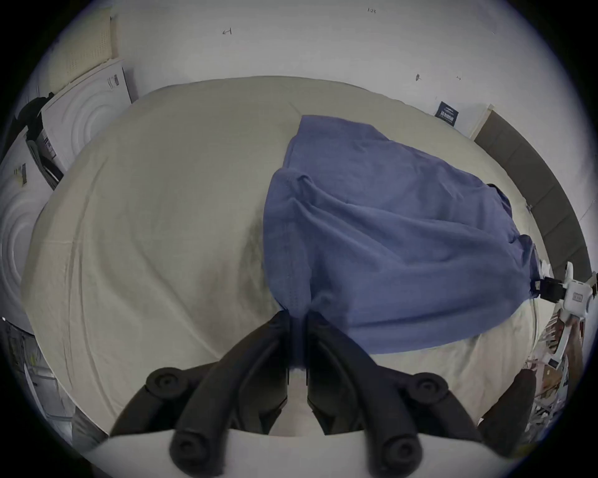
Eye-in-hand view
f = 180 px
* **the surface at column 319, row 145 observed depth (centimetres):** 22.0
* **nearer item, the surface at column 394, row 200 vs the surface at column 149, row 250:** surface at column 149, row 250
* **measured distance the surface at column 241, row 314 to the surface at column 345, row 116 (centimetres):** 40.2
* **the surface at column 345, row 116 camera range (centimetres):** 31.4
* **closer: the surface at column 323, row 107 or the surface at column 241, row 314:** surface at column 241, row 314
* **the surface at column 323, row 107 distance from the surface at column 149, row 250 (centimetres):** 43.0
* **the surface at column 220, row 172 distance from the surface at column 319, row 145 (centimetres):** 13.4
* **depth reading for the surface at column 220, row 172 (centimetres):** 18.8
